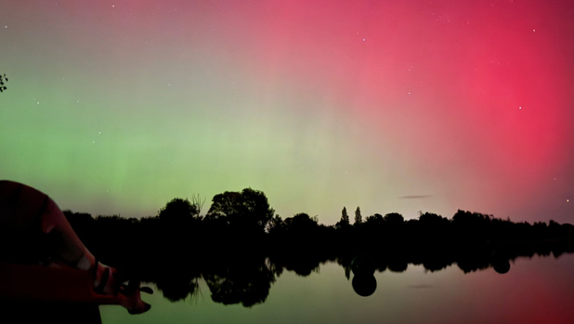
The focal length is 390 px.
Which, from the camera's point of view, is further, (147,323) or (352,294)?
(352,294)

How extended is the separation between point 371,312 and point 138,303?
5.51 metres

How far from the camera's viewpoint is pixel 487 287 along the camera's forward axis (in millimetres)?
11763

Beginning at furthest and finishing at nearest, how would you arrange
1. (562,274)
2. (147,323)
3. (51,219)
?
1. (562,274)
2. (147,323)
3. (51,219)

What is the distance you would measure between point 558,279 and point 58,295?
16866 mm

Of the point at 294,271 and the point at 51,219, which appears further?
the point at 294,271

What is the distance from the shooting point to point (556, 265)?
73.9 ft

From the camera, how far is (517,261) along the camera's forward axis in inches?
1110

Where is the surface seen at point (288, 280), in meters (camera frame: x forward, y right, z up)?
(14.29, 0.05, -4.29)

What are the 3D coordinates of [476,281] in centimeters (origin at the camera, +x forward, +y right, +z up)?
(1353, 654, -410)

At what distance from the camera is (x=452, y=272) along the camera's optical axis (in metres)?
18.0

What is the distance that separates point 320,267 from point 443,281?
9.67 m

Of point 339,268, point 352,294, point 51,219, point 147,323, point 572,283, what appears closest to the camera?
point 51,219

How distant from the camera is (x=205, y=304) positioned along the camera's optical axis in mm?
7949

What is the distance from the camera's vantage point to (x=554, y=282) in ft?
43.9

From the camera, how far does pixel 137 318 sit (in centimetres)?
663

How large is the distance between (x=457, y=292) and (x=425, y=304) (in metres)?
2.55

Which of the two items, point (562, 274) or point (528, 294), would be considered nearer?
point (528, 294)

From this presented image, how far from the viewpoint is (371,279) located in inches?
399

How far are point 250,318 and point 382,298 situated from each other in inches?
162

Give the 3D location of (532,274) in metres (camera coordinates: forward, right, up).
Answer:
(16.73, 10.47, -4.76)

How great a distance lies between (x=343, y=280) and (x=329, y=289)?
297 cm

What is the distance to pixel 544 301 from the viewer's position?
9.22 m
